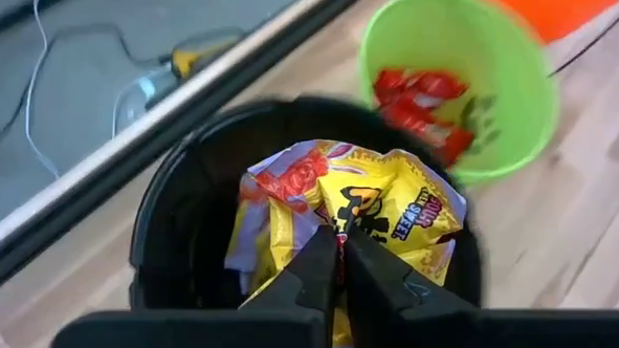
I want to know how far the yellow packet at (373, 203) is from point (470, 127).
24.9 cm
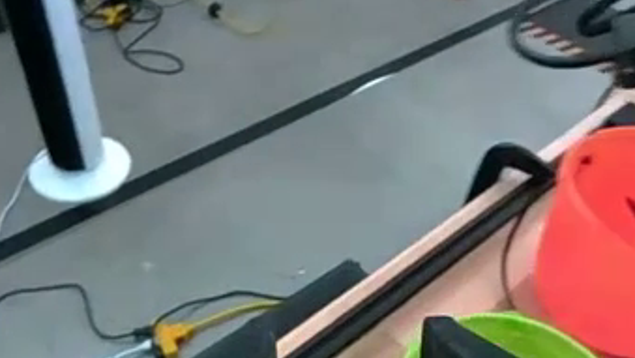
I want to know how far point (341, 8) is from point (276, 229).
137.5 cm
